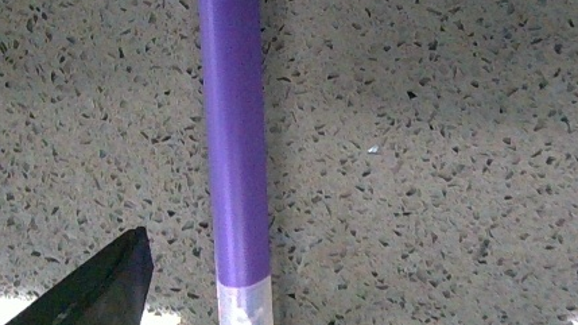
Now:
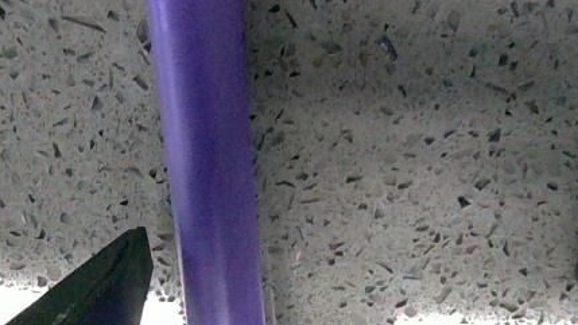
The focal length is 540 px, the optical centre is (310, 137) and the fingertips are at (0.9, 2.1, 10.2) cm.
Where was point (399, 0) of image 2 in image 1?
out of view
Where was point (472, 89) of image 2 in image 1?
[416, 12]
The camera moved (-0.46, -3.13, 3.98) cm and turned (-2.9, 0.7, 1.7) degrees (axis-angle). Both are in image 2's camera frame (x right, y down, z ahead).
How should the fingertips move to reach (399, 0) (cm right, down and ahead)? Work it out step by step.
Match in image 1: out of view, so can't triangulate
Estimated depth ≈ 9.4 cm
Right of the camera = (x - centre x) * depth / focal length = (399 - 310) * 9.4 / 540 = 1.5 cm
Down from the camera = (y - centre y) * depth / focal length = (0 - 137) * 9.4 / 540 = -2.4 cm
Offset = (right, down, depth) - fingertips = (1.5, -2.4, 9.4) - (0.9, 2.1, 10.2) = (0.6, -4.5, -0.8) cm
Between the fingers? no
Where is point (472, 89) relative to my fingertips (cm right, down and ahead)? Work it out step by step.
Match in image 1: (416, 12)
Lens distortion: small
Without the rotation = (416, 12) rotated by (2.9, -0.7, -1.7) degrees = (406, -20)
Parallax in y = -20 - 89 = -109 px
Pixels from centre = -20 - 137 = -157 px
Depth = (focal length * move down - pixels from centre * move ahead) / parallax = (540 * (-3.13) - (-157) * 3.98) / (-109) = (-1690.2 - (-624.86)) / (-109) = -1065.34 / (-109) = 9.8 cm
Right of the camera = (x - centre x) * depth / focal length = (472 - 310) * 9.8 / 540 = 2.9 cm
Down from the camera = (y - centre y) * depth / focal length = (89 - 137) * 9.8 / 540 = -0.9 cm
Offset = (right, down, depth) - fingertips = (2.9, -0.9, 9.8) - (0.9, 2.1, 10.2) = (2.0, -3.0, -0.4) cm
Between the fingers? no
